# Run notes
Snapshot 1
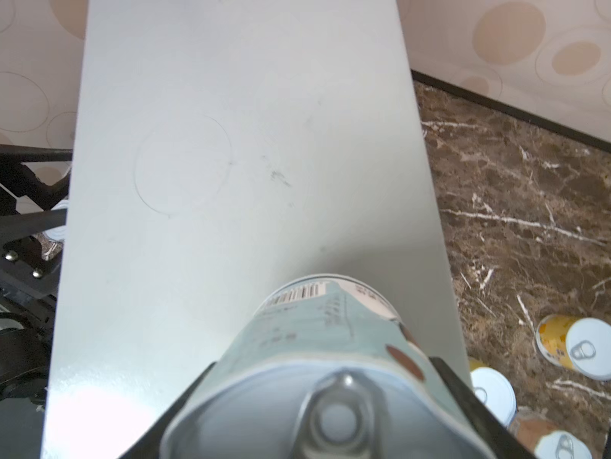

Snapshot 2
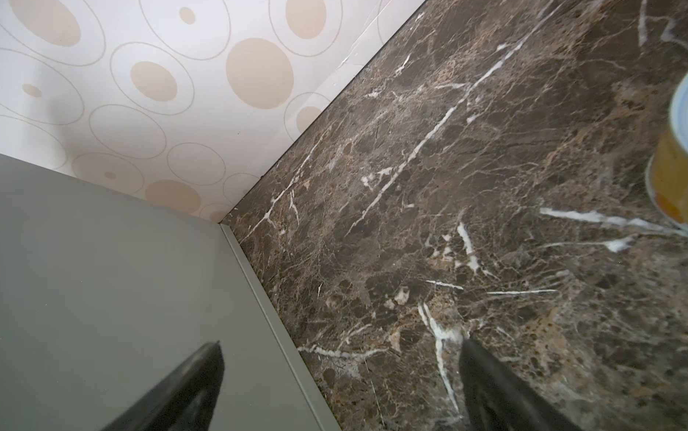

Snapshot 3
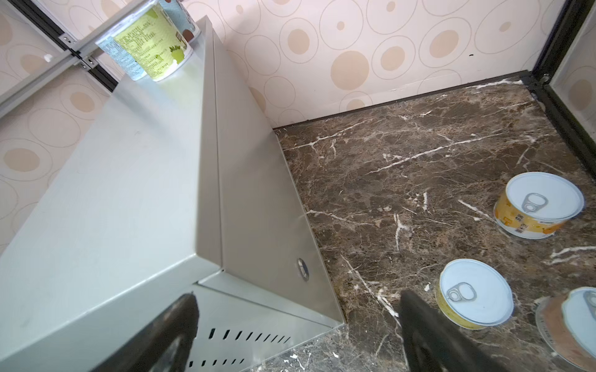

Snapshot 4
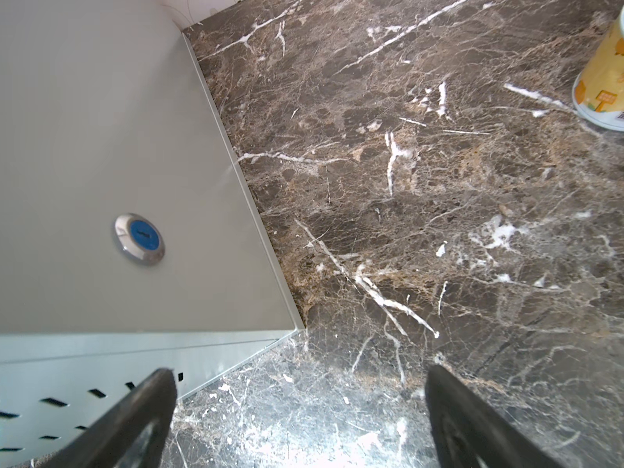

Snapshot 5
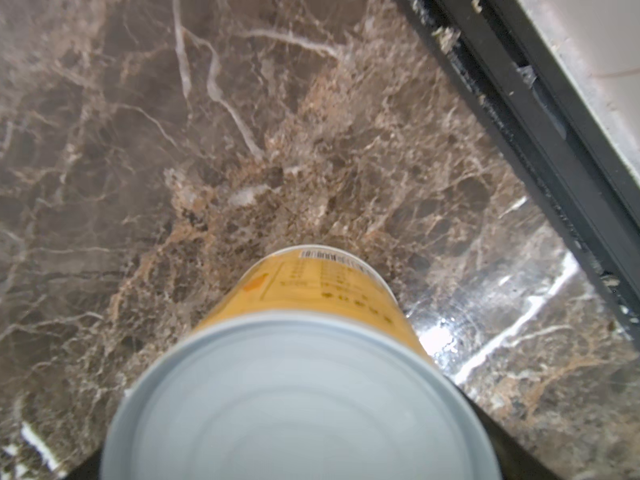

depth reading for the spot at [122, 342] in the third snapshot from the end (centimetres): 13.1
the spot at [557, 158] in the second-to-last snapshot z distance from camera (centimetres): 23.1
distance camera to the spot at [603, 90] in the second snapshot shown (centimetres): 17.6
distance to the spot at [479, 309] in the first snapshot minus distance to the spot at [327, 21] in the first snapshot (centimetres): 25.9
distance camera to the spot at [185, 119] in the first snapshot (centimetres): 16.4
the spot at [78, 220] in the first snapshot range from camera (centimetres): 16.2
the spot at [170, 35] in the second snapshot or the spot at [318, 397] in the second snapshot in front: spot at [318, 397] in the second snapshot
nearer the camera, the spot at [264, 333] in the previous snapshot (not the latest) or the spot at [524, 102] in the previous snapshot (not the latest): spot at [264, 333] in the previous snapshot (not the latest)
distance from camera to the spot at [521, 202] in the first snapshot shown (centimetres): 43.9
